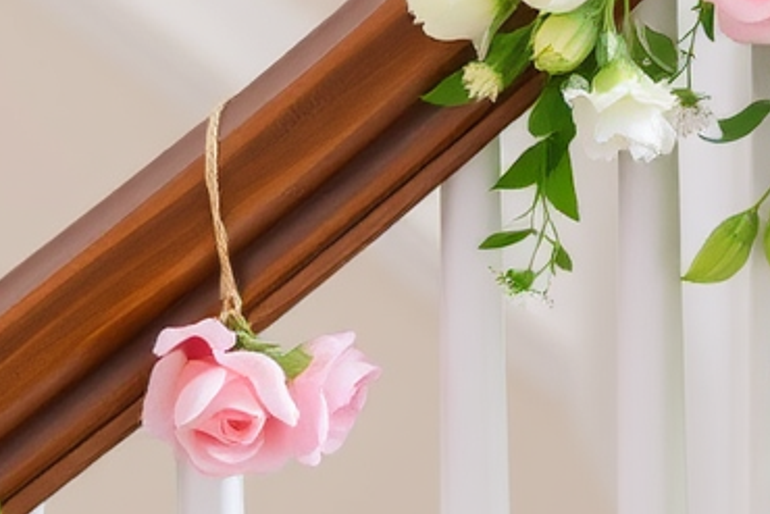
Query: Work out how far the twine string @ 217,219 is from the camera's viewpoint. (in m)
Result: 1.52 m
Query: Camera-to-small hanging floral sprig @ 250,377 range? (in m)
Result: 1.51 m
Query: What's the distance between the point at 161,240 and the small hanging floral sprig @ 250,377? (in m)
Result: 0.06 m
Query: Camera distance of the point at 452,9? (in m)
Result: 1.49 m
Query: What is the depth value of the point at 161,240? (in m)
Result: 1.53 m
